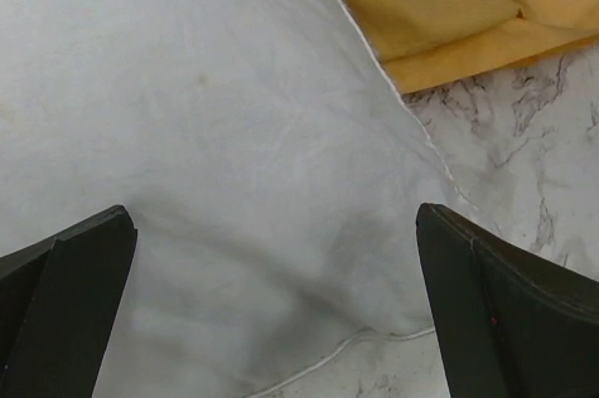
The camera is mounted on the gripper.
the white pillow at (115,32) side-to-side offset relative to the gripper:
Left 2.0 inches
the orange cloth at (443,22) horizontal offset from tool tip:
Right 4.1 inches
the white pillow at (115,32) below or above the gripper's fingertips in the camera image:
Above
